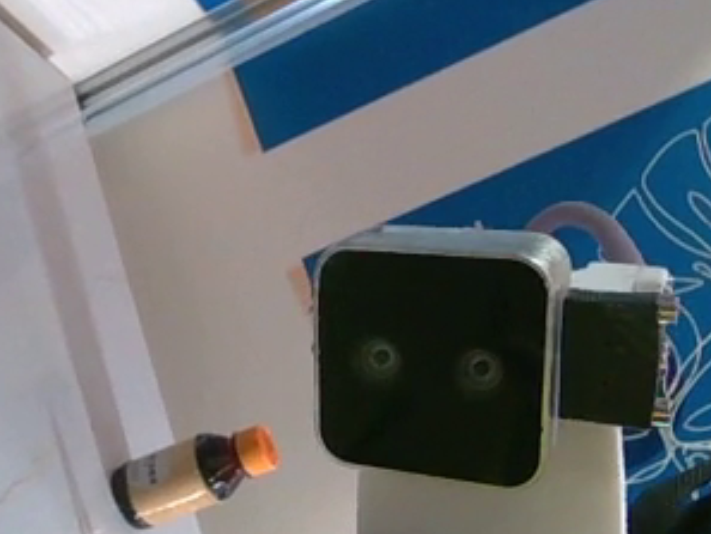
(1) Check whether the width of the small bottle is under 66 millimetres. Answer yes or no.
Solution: yes
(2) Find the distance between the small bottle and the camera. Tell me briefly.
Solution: The depth is 575 millimetres.
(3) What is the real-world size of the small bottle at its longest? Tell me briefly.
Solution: Around 104 millimetres, longest side.
